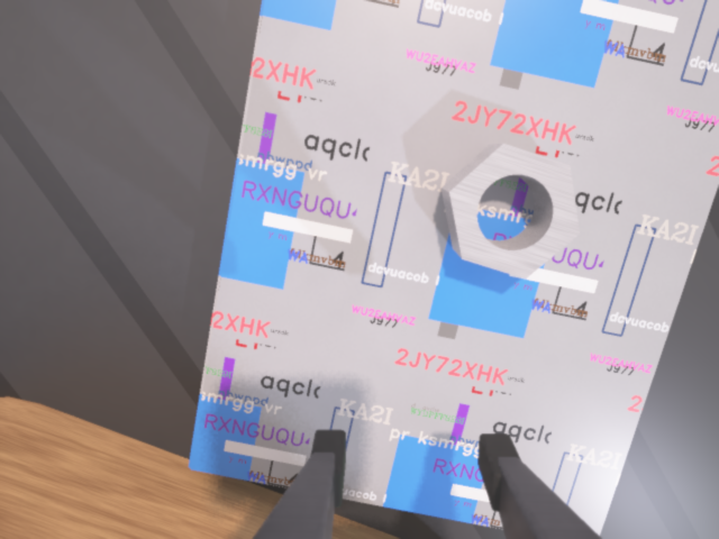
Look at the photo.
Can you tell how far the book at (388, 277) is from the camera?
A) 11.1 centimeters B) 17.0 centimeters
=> B
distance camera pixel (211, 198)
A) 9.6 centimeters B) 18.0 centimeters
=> B
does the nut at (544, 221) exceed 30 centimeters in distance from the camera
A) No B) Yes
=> A
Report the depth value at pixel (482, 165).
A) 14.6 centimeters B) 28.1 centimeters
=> A
